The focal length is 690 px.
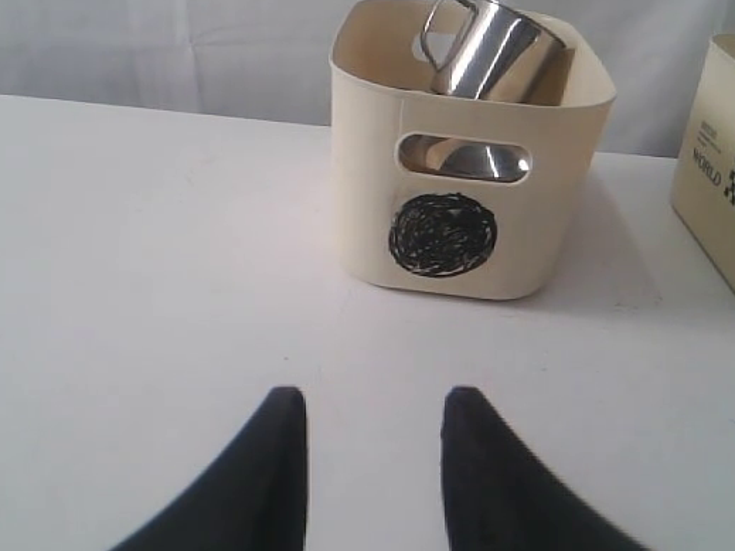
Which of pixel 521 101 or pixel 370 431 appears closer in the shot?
pixel 370 431

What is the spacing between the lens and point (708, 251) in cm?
54.6

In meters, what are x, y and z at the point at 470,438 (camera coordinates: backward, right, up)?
(-0.098, 0.014, -0.023)

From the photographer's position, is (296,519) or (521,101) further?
(521,101)

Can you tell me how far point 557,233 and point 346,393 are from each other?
0.174 meters

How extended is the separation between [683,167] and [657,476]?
328 millimetres

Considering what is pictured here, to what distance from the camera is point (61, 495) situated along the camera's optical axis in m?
0.320

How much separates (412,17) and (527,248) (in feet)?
0.818

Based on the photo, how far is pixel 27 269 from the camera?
0.461 meters

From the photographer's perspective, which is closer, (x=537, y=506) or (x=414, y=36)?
(x=537, y=506)

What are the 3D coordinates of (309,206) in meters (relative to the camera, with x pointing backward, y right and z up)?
(-0.568, -0.048, 0.057)

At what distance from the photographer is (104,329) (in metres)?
0.418

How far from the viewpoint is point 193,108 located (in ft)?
2.514

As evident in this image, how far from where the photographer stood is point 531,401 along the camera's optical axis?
0.397 meters

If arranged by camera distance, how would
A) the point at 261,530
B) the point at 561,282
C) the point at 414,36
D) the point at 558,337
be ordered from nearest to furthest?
the point at 261,530 < the point at 558,337 < the point at 561,282 < the point at 414,36

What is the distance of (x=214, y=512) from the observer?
0.080 m

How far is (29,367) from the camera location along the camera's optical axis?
15.16 inches

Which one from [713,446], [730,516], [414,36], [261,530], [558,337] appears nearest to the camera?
[261,530]

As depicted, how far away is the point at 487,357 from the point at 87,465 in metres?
0.228

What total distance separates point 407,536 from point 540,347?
0.168m

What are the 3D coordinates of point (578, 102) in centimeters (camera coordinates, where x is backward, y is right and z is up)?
(-48.8, 14.8, 12.2)

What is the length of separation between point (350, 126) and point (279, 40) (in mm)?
358

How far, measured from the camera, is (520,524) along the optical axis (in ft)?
0.254
